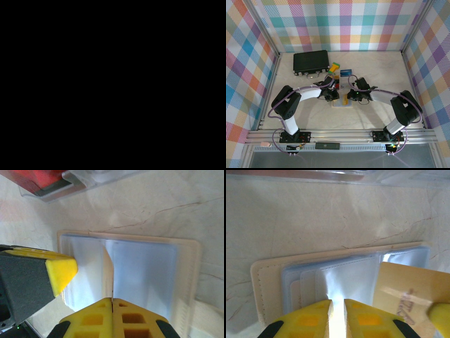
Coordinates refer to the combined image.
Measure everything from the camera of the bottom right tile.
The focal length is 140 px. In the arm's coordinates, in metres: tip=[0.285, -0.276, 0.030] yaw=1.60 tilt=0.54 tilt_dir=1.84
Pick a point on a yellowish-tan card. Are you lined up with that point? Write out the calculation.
Yellowish-tan card: pixel (408, 289)
Going straight down, the gripper lands at: (332, 300)
Error right in the image ≈ 0.047 m
Error up in the image ≈ 0.008 m
Image right, in the arm's axes = (cos(yaw), sin(yaw)) = (cos(1.60), sin(1.60)) = (-0.029, 1.000)
Image up, in the arm's axes = (-sin(yaw), cos(yaw)) = (-1.000, -0.029)
Move = error right × image right + error up × image up = 0.047 × (-0.029, 1.000) + 0.008 × (-1.000, -0.029) = (-0.009, 0.047) m
Goal = tip + move = (0.285, -0.276) + (-0.009, 0.047) = (0.276, -0.229) m
Length of the move = √((-0.009)² + 0.047²) = 0.048 m
Lined up (within 0.02 m)? 0.048 ≥ 0.02, so no
